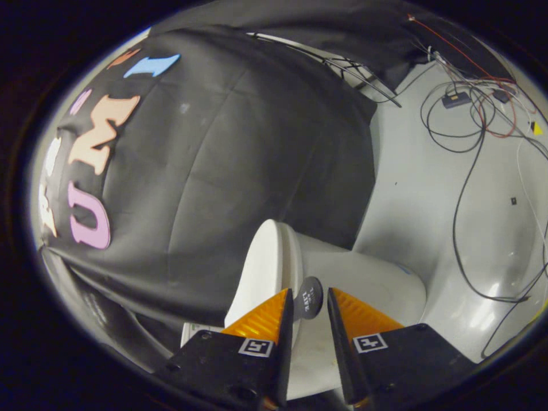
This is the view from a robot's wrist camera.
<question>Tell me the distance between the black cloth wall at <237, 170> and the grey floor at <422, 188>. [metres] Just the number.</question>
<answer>0.572</answer>
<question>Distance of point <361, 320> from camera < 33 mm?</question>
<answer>no</answer>
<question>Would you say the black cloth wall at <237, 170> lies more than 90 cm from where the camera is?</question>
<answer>no</answer>
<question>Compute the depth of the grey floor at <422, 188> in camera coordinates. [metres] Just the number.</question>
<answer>0.425</answer>
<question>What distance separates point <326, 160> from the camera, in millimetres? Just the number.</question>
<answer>587</answer>
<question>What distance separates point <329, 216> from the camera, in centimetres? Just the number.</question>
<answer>61.6</answer>
